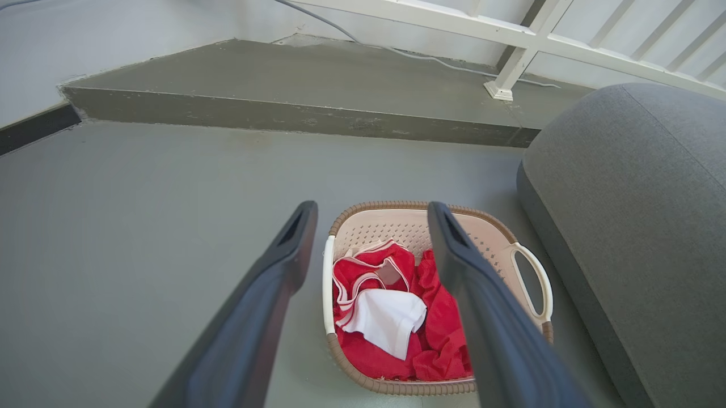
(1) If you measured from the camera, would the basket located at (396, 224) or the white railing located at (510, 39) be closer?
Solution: The basket
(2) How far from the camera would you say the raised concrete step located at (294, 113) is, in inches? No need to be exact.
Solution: 23 inches
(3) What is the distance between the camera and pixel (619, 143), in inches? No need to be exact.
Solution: 16 inches
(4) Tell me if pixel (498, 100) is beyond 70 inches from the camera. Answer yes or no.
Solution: No
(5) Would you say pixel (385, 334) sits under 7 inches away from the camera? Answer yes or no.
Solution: No
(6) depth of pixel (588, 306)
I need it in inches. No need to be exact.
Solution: 17 inches
